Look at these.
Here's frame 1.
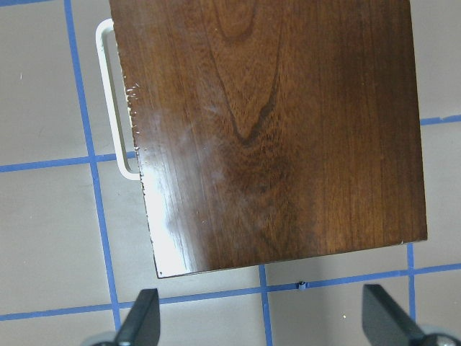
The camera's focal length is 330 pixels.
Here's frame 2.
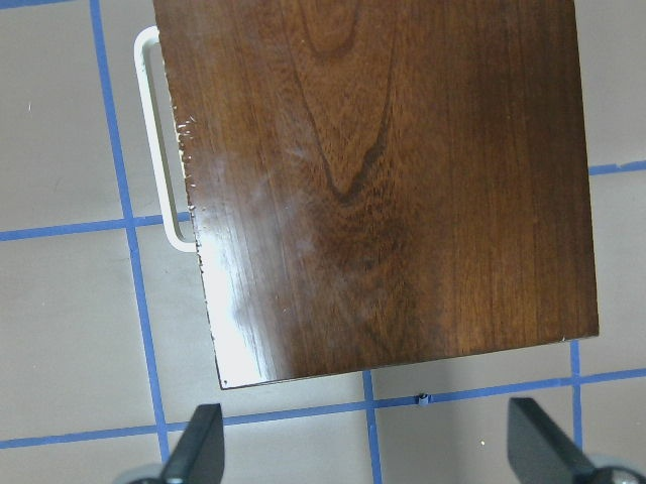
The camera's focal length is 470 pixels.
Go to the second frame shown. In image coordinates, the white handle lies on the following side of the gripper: left.
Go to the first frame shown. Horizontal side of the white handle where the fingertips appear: right
